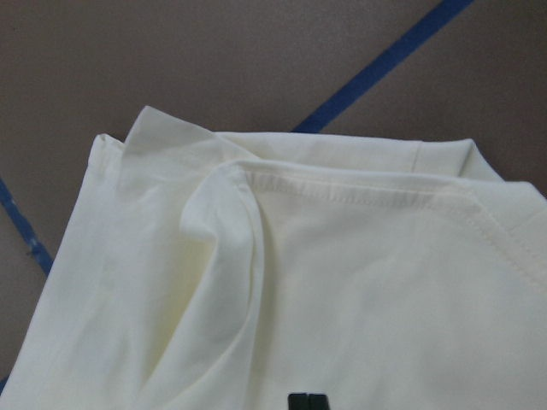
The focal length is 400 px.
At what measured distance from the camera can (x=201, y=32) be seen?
0.734ft

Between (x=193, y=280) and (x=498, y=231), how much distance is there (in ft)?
0.478

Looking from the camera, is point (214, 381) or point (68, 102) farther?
point (68, 102)

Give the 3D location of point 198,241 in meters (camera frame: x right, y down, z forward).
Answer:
(-0.038, 0.019, 0.200)

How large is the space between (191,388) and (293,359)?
5.1cm

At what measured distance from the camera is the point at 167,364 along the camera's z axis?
199 millimetres

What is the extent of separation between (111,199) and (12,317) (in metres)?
0.110

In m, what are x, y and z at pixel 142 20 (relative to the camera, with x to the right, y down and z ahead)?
(-0.079, -0.109, 0.235)

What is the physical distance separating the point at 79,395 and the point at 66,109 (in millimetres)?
174

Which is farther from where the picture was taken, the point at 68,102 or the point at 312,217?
the point at 68,102

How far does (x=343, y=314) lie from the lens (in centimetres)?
19.2

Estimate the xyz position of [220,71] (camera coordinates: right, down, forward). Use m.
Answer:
(-0.030, -0.074, 0.219)

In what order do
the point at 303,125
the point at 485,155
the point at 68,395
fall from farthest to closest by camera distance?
the point at 68,395 → the point at 303,125 → the point at 485,155

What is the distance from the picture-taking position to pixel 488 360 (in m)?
0.172

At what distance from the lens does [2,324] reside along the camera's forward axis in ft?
0.842

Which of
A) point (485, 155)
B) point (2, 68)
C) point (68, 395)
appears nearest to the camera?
point (485, 155)

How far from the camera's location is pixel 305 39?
0.206m

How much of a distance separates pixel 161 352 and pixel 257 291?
0.214 feet

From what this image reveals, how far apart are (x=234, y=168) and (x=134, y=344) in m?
0.113

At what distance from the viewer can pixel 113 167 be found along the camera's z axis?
22.7cm

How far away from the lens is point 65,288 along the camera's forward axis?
0.787 feet

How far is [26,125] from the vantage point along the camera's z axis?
0.843 feet

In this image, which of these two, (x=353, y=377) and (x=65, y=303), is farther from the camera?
(x=65, y=303)
